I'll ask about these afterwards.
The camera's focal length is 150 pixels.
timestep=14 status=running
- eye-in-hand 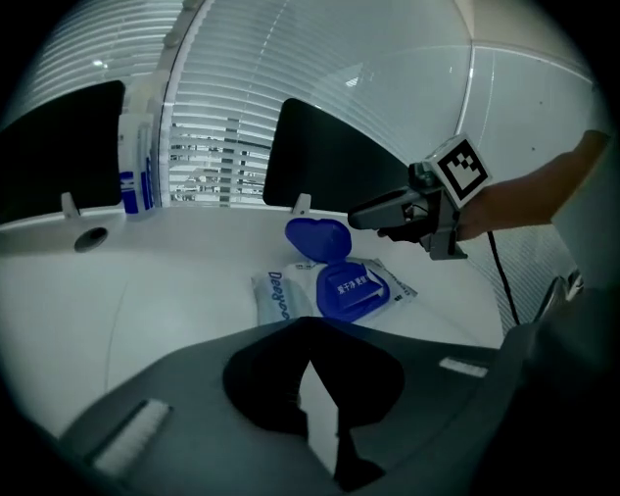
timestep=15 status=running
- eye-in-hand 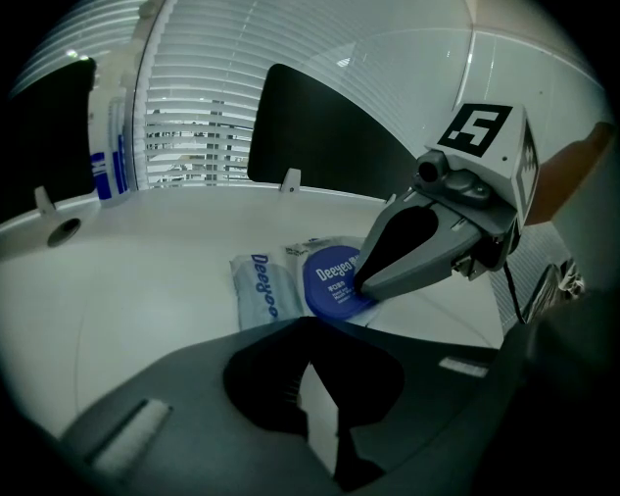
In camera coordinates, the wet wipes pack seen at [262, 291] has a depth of 10.9 centimeters.
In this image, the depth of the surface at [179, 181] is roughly 22.1 centimeters.
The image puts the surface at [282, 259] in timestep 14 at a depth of 21.4 centimeters.
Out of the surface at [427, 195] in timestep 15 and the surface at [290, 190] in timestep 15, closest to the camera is the surface at [427, 195] in timestep 15.
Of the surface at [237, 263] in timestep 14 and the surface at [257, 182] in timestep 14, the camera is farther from the surface at [257, 182] in timestep 14.
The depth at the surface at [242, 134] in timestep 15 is 23.1 centimeters.
